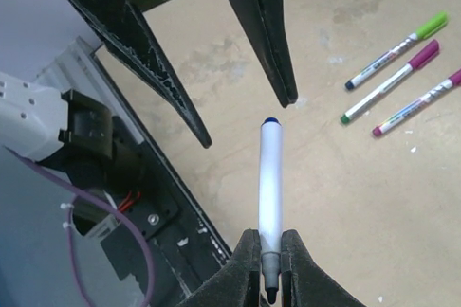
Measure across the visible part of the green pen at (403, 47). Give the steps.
Physical size ≈ 14.3 cm
Edges: (347, 89), (447, 15)
Size in pixels = √((447 − 347)² + (89 − 15)²) = 124 px
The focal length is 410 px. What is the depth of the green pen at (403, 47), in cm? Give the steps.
Depth = focal length × physical size ÷ size in pixels = 410 × 14.3 ÷ 124 = 47.3 cm
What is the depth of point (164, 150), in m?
0.560
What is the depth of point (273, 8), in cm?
18.1
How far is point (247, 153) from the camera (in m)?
0.516
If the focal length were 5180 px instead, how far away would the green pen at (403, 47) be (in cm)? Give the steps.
Depth = focal length × physical size ÷ size in pixels = 5180 × 14.3 ÷ 124 = 597.4 cm
